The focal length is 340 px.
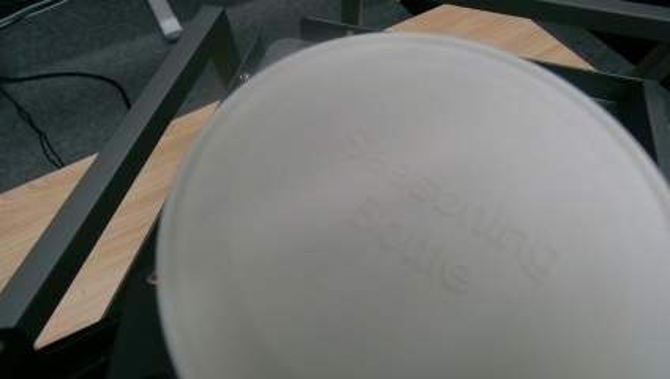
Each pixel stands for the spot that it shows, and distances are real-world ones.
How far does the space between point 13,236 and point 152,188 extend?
0.128m

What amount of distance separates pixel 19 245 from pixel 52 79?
1.474m

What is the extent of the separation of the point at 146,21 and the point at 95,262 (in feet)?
5.366

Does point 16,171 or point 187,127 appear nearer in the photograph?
point 187,127

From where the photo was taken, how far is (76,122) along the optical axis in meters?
1.309

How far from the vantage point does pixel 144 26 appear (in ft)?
5.144

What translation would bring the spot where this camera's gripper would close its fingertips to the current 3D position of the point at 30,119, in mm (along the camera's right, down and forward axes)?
(-1181, -279, 1196)

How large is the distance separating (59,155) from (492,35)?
144.9 centimetres

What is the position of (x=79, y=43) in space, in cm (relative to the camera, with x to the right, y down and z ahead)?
(-113.3, -65.1, 150.9)

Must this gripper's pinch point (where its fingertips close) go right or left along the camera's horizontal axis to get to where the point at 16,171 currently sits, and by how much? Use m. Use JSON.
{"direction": "left", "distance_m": 1.137}

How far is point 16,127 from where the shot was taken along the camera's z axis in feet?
4.235

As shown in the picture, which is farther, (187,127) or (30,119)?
(30,119)

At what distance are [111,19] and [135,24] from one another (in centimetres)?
12.2

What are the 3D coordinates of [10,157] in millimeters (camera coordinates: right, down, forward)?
(-1174, -118, 1231)

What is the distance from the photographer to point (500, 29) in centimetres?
46.6

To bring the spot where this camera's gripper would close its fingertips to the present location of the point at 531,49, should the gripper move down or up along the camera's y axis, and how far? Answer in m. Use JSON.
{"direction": "up", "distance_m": 0.191}

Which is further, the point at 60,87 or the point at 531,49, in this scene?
the point at 60,87

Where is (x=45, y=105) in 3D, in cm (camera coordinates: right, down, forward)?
(-114.8, -33.6, 134.6)

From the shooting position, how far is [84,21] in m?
1.575

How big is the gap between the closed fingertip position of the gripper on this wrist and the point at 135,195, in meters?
0.358

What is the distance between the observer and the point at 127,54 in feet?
4.855

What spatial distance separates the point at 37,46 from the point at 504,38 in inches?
74.85

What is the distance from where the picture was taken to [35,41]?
1509 millimetres

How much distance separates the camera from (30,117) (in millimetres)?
1314

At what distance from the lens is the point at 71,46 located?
1498 millimetres
